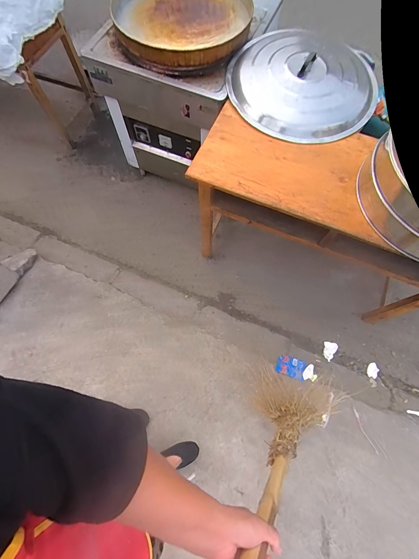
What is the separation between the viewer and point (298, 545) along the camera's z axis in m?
0.928

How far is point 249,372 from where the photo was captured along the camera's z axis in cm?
125.2

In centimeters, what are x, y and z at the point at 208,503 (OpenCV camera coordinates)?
(-0.2, 28.4, 33.9)

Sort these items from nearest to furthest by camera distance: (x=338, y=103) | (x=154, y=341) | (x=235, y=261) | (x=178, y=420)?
(x=338, y=103)
(x=178, y=420)
(x=154, y=341)
(x=235, y=261)

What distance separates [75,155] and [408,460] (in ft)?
8.001

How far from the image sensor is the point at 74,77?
2.033m

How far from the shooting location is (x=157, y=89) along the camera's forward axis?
1.074 meters

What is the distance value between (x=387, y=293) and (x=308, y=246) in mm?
464

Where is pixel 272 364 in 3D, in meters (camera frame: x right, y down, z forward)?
(0.301, 0.408, 1.287)

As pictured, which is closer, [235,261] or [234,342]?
[234,342]

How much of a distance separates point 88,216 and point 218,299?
1.114 meters

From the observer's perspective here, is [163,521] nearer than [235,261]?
Yes

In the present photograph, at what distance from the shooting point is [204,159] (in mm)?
907

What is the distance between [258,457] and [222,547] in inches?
31.87

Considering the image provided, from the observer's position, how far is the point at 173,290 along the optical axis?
144.7 centimetres

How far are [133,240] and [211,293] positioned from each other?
0.593 m

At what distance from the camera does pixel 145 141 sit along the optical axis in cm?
141.3

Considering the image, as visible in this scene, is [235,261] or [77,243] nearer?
[235,261]

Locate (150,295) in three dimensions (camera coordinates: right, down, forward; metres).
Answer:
(-0.311, 0.088, 1.422)

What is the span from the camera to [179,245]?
157.3cm

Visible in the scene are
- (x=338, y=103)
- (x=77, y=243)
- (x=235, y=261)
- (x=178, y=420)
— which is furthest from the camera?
(x=77, y=243)

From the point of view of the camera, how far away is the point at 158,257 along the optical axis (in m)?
1.550

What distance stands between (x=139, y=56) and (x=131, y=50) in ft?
0.124
